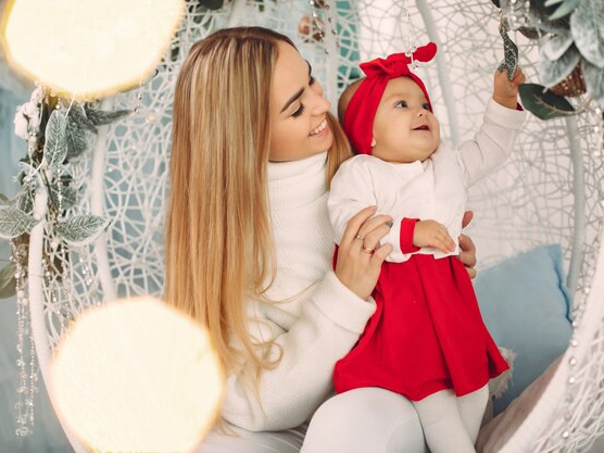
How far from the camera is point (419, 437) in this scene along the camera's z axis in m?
1.32

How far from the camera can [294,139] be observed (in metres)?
1.45

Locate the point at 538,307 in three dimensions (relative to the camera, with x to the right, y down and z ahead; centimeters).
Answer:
(51, 18, 181)

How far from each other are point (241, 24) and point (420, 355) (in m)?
0.87

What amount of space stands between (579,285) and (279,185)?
81 cm

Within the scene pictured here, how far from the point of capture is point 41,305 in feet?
4.75

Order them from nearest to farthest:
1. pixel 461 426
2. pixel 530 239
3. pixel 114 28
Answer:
1. pixel 461 426
2. pixel 114 28
3. pixel 530 239

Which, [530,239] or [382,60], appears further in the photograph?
[530,239]

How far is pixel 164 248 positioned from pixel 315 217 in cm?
39

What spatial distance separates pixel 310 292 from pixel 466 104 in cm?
91

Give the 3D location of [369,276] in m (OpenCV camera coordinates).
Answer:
(0.11, 0.08, 1.34)

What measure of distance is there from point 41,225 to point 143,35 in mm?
439

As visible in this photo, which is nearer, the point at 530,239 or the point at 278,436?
the point at 278,436

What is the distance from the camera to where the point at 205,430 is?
1.44 m

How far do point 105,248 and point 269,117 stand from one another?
1.62 ft

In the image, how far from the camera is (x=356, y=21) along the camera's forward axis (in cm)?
210

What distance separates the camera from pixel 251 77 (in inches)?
56.1

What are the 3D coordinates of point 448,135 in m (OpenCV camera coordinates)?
(0.40, -0.25, 2.28)

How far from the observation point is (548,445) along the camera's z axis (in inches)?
44.1

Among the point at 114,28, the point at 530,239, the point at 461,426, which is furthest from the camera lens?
the point at 530,239

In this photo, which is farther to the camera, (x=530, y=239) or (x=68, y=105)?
(x=530, y=239)

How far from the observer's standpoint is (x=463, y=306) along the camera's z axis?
136 centimetres

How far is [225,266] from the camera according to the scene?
1.46 metres
